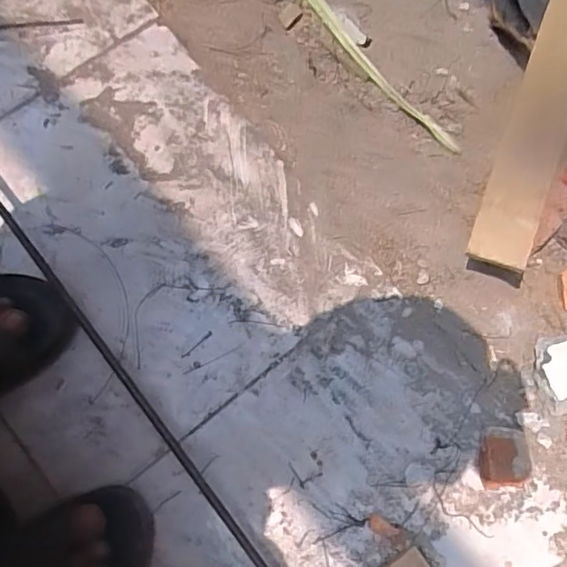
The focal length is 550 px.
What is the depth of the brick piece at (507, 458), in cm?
50.8
